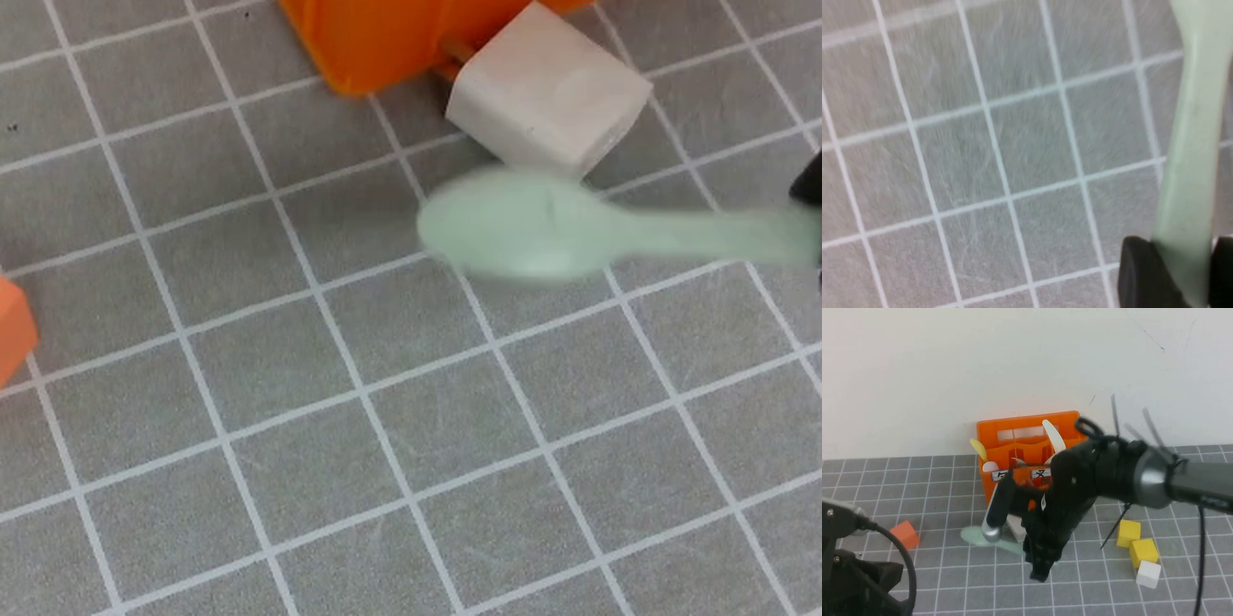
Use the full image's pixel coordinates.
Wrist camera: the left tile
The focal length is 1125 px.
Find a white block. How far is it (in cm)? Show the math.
Pixel: (548, 90)
Opposite edges: (480, 51), (613, 147)
Apparent size = sqrt((613 - 480)^2 + (147 - 51)^2) = 164 px
Actual size: about 6.0 cm
Distance from the camera = focal length * actual size / apparent size = 1125 * 6.0 / 164 = 41.2 cm
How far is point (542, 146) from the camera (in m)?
0.406
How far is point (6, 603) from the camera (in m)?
0.355
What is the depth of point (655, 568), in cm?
37.4
